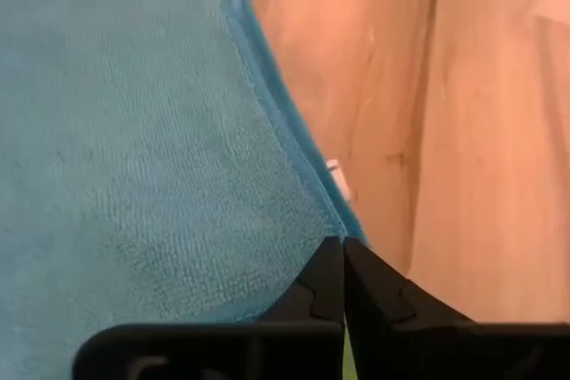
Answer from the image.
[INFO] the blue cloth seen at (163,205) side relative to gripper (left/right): Left
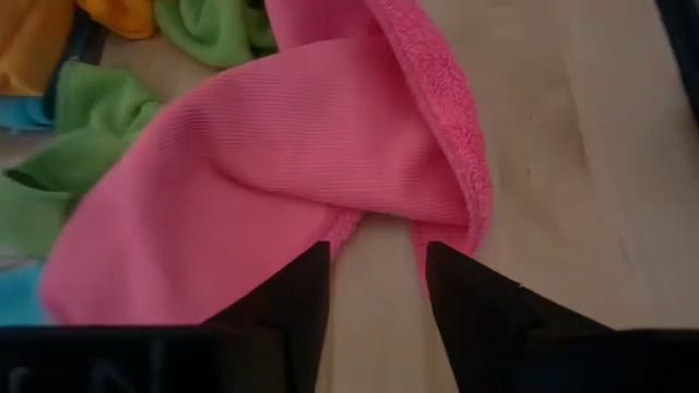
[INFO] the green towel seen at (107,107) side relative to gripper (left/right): Left
